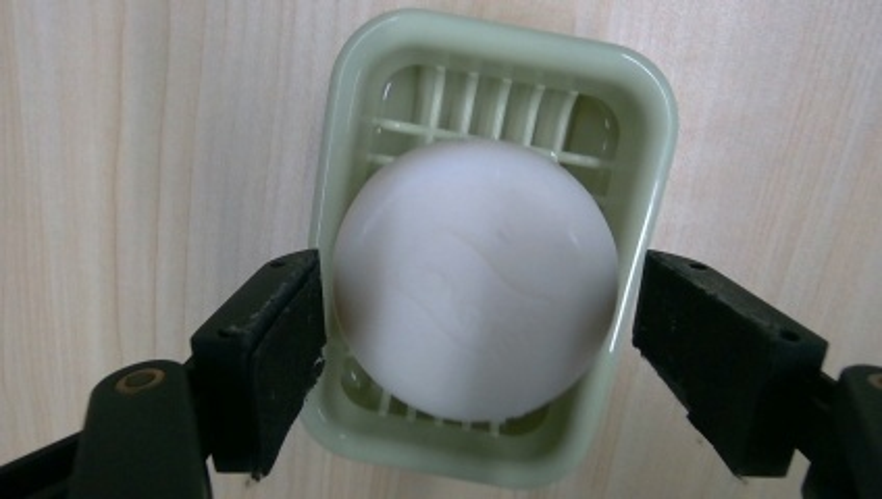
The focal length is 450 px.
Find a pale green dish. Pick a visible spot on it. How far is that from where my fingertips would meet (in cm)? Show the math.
Where the fingertips would meet: at (482, 275), depth ≈ 11.2 cm
Pale green dish: at (446, 77), depth ≈ 11.8 cm
Ahead = object depth - fingertip depth = 11.8 - 11.2 = 0.6 cm
Right of the fingertips ≈ -0.9 cm
Down from the fingertips ≈ -5.2 cm
Distance = sqrt(ahead^2 + right^2 + down^2) = sqrt(0.6^2 + (-0.9)^2 + (-5.2)^2) = 5.3 cm
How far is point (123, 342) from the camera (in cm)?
16.2
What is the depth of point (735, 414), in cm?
7.0
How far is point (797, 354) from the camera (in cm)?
6.3
